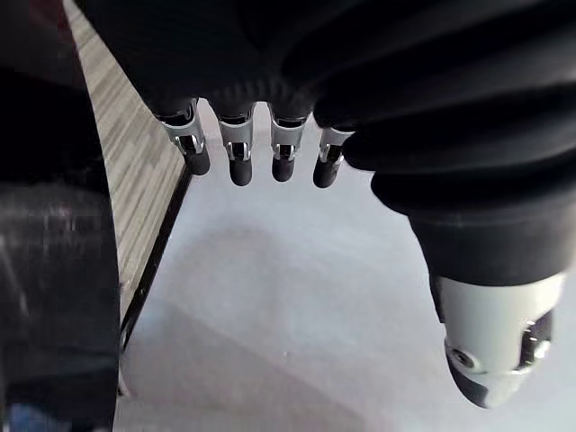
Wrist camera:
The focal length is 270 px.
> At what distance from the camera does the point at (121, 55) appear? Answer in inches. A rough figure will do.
3 inches
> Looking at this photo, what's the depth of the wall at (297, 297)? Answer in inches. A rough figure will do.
30 inches
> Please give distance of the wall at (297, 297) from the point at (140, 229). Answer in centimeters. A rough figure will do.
54 centimeters
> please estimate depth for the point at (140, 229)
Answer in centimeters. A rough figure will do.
87 centimeters
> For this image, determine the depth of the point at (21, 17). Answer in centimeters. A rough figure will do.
8 centimeters
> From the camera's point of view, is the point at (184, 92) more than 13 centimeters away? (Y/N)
N
